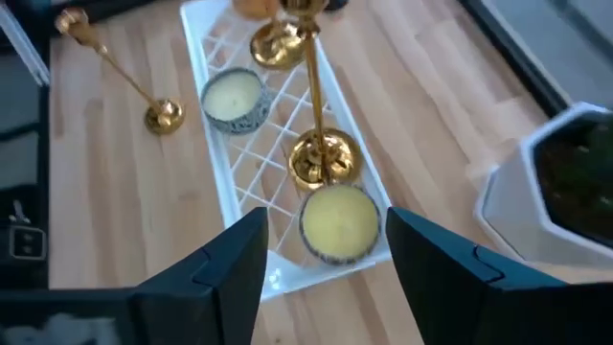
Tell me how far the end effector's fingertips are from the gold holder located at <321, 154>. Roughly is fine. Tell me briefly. About 15 cm.
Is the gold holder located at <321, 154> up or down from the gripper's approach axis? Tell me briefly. Move down.
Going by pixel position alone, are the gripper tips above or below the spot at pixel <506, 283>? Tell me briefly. The gripper tips appear above the spot at pixel <506, 283> in the image.
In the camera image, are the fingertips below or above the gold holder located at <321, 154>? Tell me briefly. The fingertips appear below the gold holder located at <321, 154> in the camera image.
